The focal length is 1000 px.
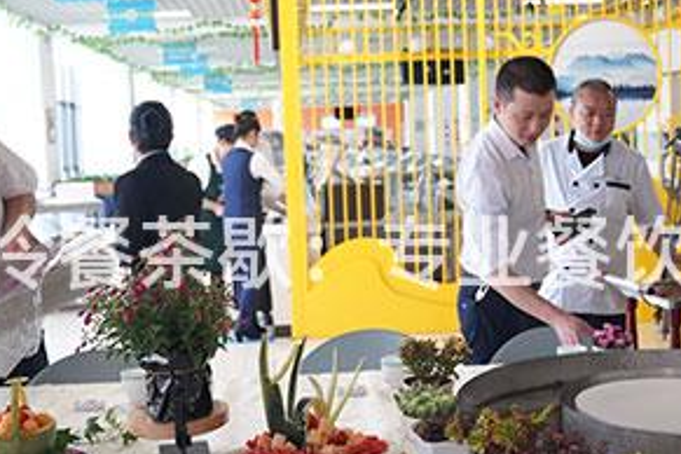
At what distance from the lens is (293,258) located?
649cm

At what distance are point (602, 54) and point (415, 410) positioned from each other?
5.29 m

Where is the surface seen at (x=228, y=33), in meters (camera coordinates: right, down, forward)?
(-1.59, -2.73, 14.13)

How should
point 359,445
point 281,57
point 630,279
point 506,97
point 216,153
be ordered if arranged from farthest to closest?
1. point 216,153
2. point 281,57
3. point 630,279
4. point 506,97
5. point 359,445

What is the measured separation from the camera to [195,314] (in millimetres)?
1860

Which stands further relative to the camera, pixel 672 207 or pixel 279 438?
pixel 672 207

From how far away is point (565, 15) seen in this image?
10264mm

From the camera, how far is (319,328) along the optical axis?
655 centimetres

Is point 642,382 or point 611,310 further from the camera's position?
point 611,310

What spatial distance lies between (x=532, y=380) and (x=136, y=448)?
33.2 inches

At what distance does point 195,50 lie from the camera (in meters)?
16.2

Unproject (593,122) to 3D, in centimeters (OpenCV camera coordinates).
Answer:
(92, -38, 363)

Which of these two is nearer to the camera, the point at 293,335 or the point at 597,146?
the point at 597,146

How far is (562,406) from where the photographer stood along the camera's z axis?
1.88 m

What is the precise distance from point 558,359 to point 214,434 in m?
0.77

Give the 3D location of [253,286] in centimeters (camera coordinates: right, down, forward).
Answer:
(-57, 39, 653)

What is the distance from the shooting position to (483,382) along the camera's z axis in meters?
2.03

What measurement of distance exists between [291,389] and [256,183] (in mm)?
4677

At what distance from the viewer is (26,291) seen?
2.82m

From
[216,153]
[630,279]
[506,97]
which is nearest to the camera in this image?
[506,97]

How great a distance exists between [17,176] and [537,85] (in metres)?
1.60

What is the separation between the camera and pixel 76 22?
41.6 ft

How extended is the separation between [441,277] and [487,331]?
12.2 ft
